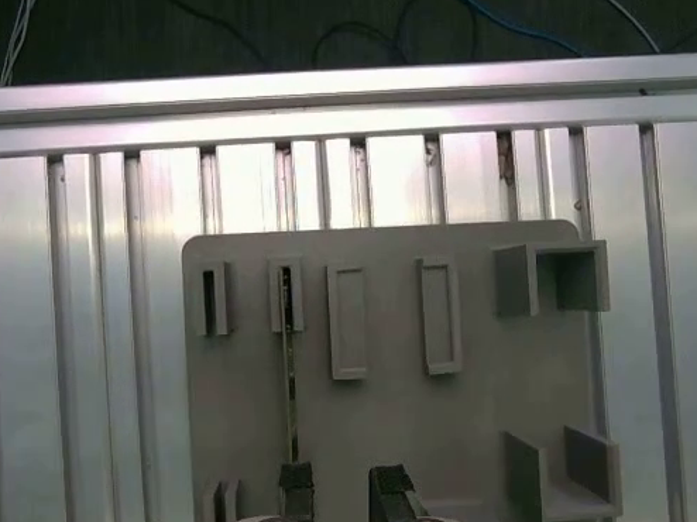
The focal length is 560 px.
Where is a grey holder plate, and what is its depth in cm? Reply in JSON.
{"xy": [426, 380], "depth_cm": 28.6}
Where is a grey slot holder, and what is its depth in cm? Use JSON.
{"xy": [532, 272], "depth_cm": 25.2}
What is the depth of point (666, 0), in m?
1.175
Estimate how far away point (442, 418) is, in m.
0.286
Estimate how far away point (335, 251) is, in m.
0.285
